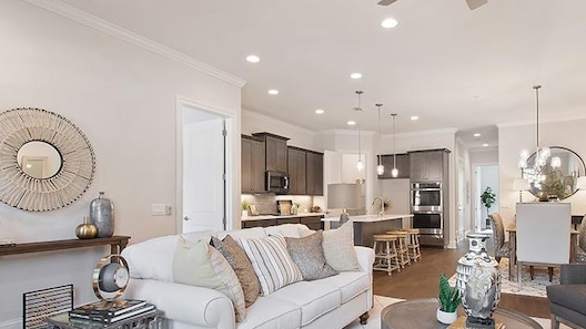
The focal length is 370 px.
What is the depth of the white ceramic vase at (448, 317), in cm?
212.3
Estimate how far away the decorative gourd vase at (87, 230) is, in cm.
331.4
